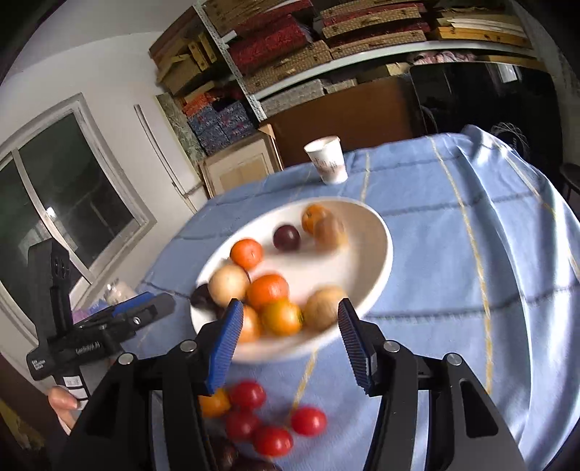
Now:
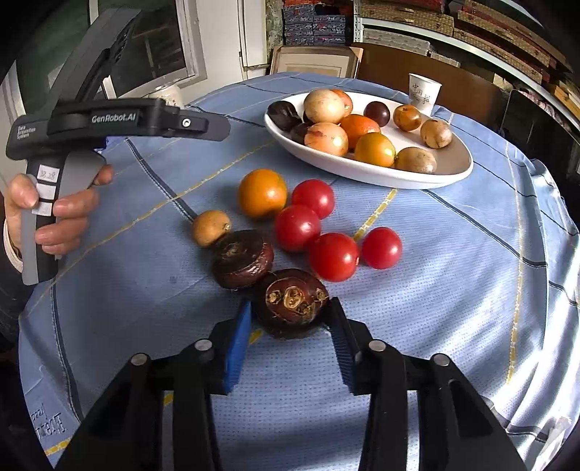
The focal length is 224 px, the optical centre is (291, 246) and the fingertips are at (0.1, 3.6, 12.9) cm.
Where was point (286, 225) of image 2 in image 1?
[232, 427]
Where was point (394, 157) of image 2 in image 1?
[299, 319]
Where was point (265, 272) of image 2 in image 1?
[234, 462]
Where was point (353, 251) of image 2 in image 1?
[282, 438]
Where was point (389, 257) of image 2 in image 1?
[315, 430]
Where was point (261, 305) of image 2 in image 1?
out of view
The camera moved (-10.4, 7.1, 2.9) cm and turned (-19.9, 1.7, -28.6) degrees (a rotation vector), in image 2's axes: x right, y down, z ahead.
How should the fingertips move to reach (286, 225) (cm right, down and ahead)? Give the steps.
Match in image 1: (232, 427)
Lens distortion: too large to triangulate
Estimated depth ~ 13.4 cm
Right of the camera = (x - centre x) * depth / focal length = (286 - 291) * 13.4 / 224 = -0.3 cm
Down from the camera = (y - centre y) * depth / focal length = (225 - 246) * 13.4 / 224 = -1.3 cm
Offset = (right, down, depth) - fingertips = (-0.3, -1.3, 13.4) - (0.1, 3.6, 12.9) = (-0.4, -4.9, 0.5) cm
Would the fingertips close on that exact spot? no
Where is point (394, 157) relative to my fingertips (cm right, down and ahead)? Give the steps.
Match in image 1: (299, 319)
Lens distortion: too large to triangulate
Estimated depth ~ 17.0 cm
Right of the camera ~ 9.0 cm
Down from the camera ~ -7.9 cm
Offset = (right, down, depth) - fingertips = (9.0, -7.9, 17.0) - (0.1, 3.6, 12.9) = (8.9, -11.5, 4.1) cm
Would the fingertips close on that exact spot? no
